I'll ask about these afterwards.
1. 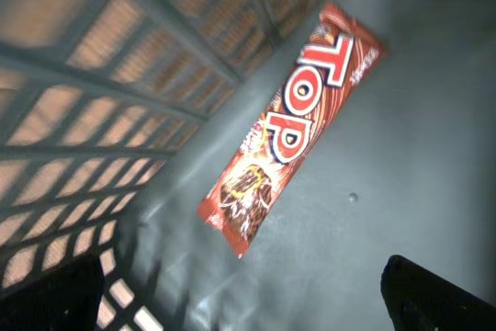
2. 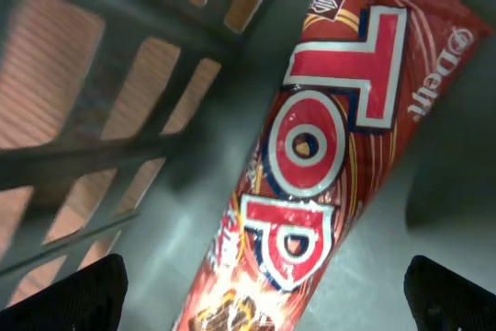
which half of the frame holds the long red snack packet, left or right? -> right
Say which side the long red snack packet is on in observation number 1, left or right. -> right
